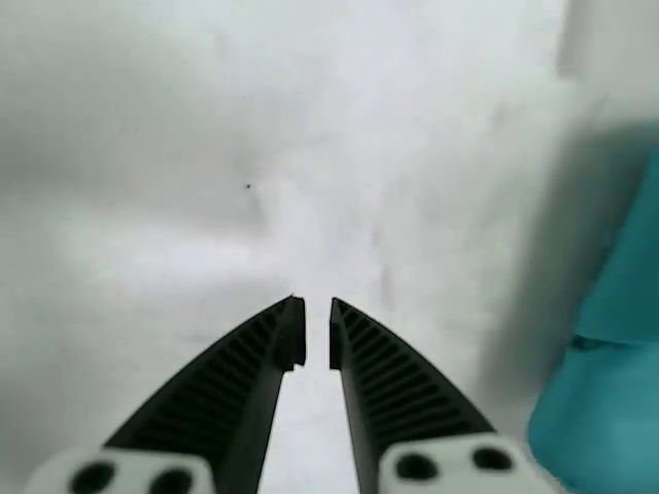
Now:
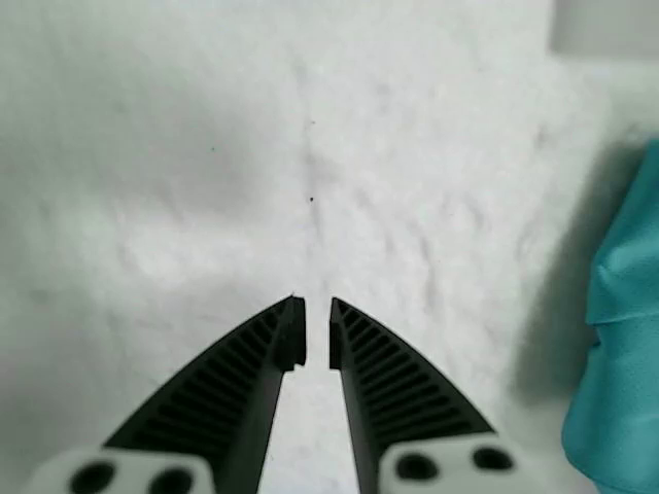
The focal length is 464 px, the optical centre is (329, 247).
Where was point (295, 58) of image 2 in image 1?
[216, 29]
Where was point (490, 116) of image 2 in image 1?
[440, 94]
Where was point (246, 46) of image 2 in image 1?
[160, 17]
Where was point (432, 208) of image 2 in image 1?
[382, 195]
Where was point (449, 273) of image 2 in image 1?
[405, 263]
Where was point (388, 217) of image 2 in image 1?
[335, 205]
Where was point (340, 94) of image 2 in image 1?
[270, 70]
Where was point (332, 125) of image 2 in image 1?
[264, 104]
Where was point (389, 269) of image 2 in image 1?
[340, 259]
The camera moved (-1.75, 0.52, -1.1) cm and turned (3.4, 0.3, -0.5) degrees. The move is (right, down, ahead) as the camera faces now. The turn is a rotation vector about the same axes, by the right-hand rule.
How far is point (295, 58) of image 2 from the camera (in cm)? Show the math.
Same point in image 1: (216, 29)
Lens distortion: small
Without the rotation = (216, 29) rotated by (-3.4, -0.3, 0.5) degrees = (218, 61)
Parallax in x = 218 − 295 = -77 px
Pixels from centre = 218 − 329 = -111 px
Depth = (focal length × move right − pixels from centre × move ahead) / parallax = (464 × (-1.75) − (-111) × (-1.1)) / (-77) = (-812 − 122.1) / (-77) = -934.1 / (-77) = 12.1 cm
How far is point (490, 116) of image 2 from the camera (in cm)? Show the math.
Same point in image 1: (440, 94)
Lens distortion: small
Without the rotation = (440, 94) rotated by (-3.4, -0.3, 0.5) degrees = (437, 125)
Parallax in x = 437 − 490 = -53 px
Pixels from centre = 437 − 329 = 108 px
Depth = (focal length × move right − pixels from centre × move ahead) / parallax = (464 × (-1.75) − 108 × (-1.1)) / (-53) = (-812 − (-118.8)) / (-53) = -693.2 / (-53) = 13.1 cm
